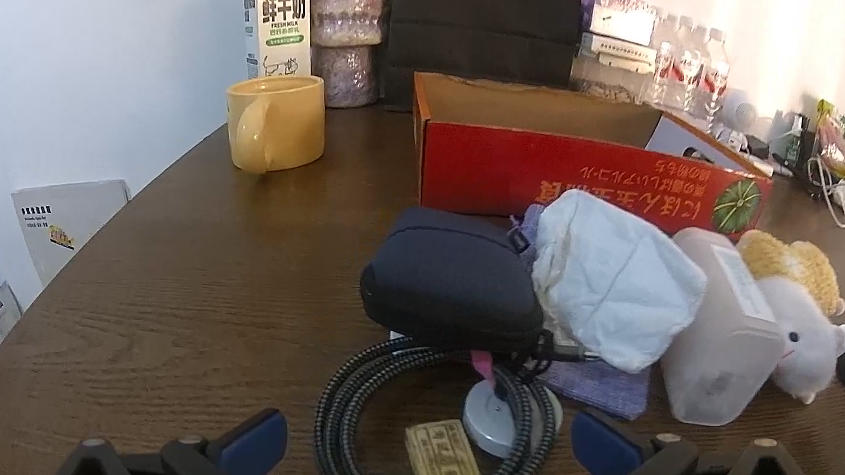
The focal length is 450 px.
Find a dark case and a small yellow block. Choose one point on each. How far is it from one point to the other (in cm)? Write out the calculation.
Dark case: pixel (448, 282), depth ≈ 16.1 cm
Small yellow block: pixel (438, 447), depth ≈ 16.0 cm
Gap in the image plane ≈ 6.1 cm
Depth gap = 16.1 - 16.0 = 0.1 cm
Total distance = √(gap in the image plane² + depth gap²) = √(6.1² + 0.1²) = 6.1 cm
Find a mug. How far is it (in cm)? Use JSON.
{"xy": [275, 115], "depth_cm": 35.0}
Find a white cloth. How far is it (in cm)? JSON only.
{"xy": [614, 288], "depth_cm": 20.3}
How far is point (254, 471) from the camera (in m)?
0.11
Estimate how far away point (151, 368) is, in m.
0.19
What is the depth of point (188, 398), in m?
0.18
